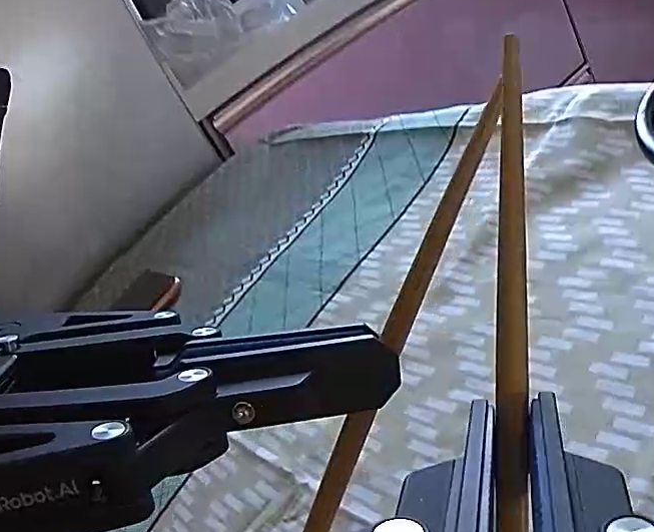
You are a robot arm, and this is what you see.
Looking through the camera, the spot at pixel 565,341 is about 231 millimetres away.
By my estimate, the spot at pixel 146,158 is 612 millimetres from the camera.
From the lens, the spot at pixel 321,60 is about 797 millimetres away.
Between the spot at pixel 555,169 and the spot at pixel 98,112, the distance is 453 millimetres.
The spot at pixel 432,9 and the spot at pixel 565,341 are 779 millimetres apart.
Seen from the camera, the spot at pixel 432,9 lies at a depth of 882 millimetres.
